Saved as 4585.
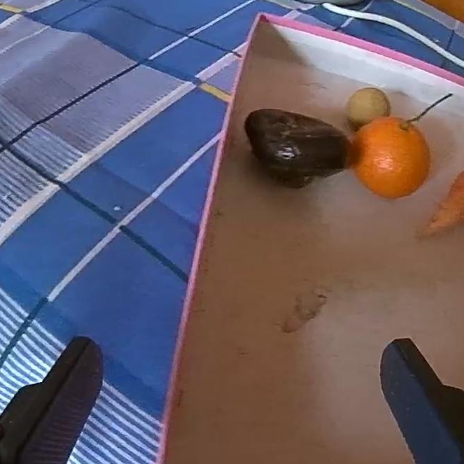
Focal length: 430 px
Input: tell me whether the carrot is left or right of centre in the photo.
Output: Right.
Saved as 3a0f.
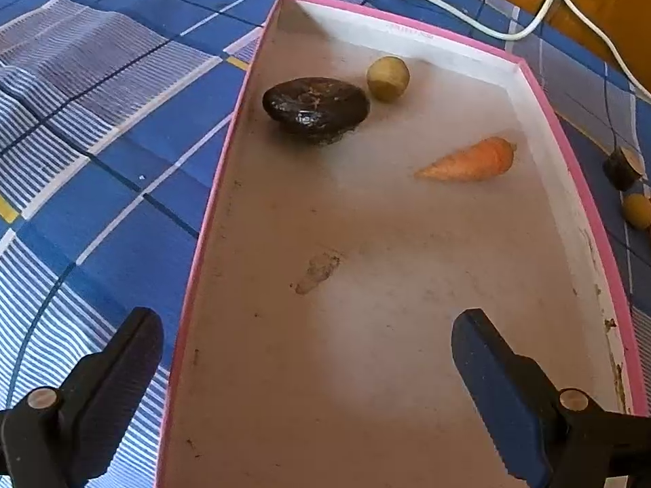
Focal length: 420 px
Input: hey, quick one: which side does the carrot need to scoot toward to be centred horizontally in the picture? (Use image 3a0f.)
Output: Left.
